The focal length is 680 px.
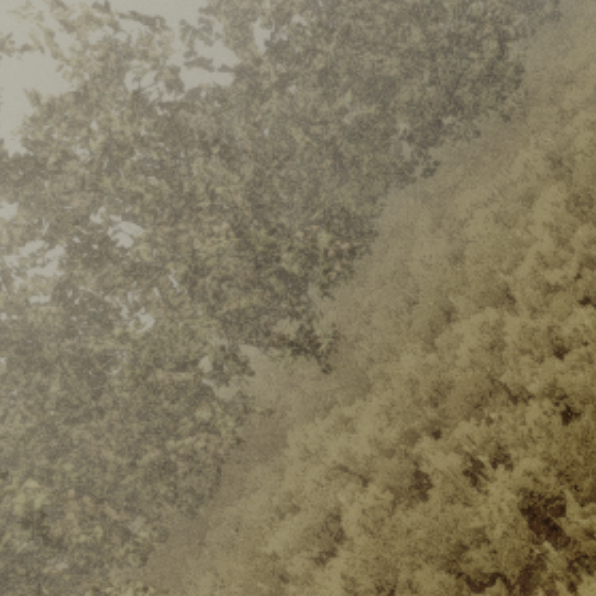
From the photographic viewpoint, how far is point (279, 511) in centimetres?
999

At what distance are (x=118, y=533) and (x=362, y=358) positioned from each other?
429 centimetres

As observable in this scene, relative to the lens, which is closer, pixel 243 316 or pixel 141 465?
pixel 141 465

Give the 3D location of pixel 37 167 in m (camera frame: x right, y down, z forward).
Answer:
(-3.15, -1.60, 9.51)

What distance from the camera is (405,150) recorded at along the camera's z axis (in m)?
18.9

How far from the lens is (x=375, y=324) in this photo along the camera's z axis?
11.4 m

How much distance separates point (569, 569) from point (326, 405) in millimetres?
5868

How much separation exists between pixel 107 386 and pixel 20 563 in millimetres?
3159

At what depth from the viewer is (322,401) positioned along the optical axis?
11.0m

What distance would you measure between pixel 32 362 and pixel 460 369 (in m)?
5.78

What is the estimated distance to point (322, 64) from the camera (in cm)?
1126

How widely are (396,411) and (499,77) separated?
7.82 metres

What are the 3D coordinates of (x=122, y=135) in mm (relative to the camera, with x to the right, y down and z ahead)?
(-2282, -2182, 10167)

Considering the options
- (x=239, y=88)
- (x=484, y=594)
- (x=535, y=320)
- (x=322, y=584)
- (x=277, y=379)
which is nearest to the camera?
(x=484, y=594)

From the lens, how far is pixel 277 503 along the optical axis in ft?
31.1

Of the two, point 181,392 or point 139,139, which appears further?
point 181,392

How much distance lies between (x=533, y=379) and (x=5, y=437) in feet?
22.7

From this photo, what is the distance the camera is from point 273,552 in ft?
28.2

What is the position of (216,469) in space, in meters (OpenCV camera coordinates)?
(-1.22, 2.74, 10.99)

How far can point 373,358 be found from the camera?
420 inches

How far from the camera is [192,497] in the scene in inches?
431

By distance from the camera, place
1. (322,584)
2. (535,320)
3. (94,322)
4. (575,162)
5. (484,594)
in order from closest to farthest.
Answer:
(484,594) < (322,584) < (535,320) < (575,162) < (94,322)

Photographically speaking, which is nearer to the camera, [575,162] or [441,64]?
[575,162]
